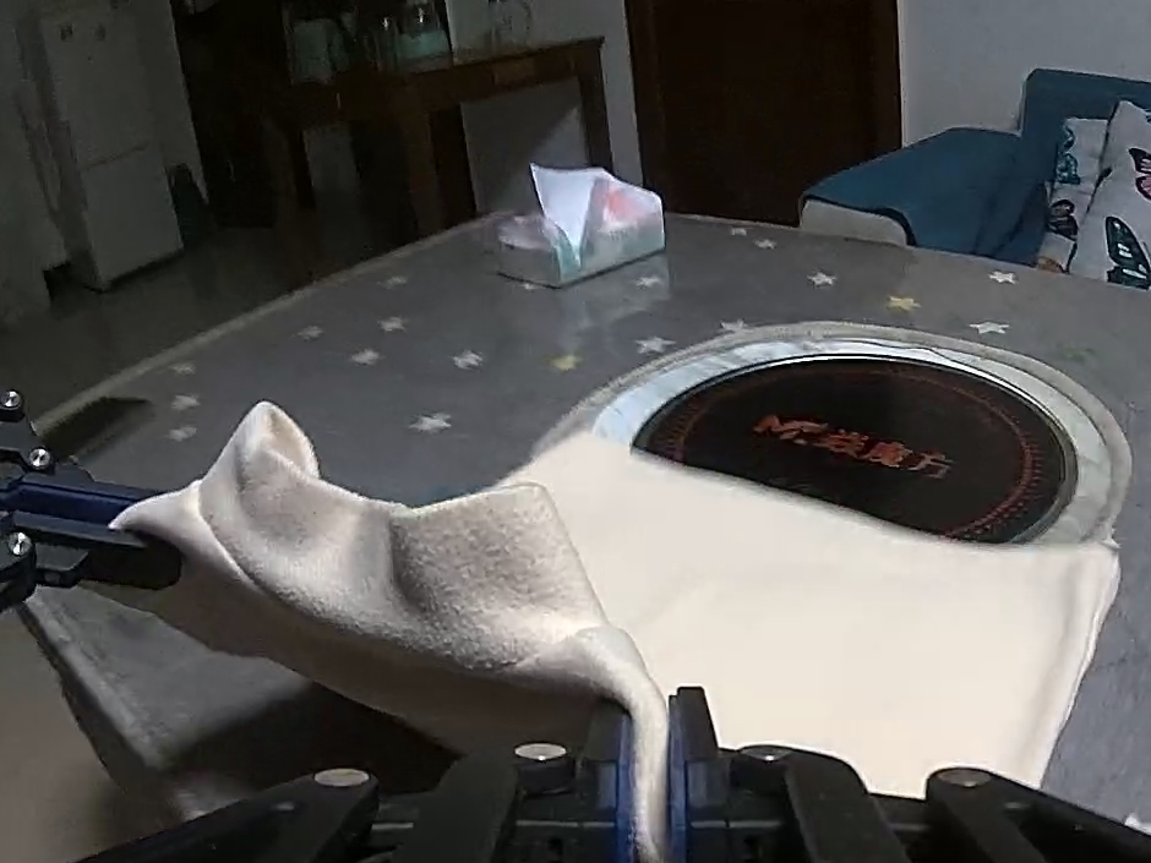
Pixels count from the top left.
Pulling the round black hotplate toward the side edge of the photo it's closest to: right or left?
right

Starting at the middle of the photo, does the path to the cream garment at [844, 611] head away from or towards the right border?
towards

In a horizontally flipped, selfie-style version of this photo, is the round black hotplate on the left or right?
left

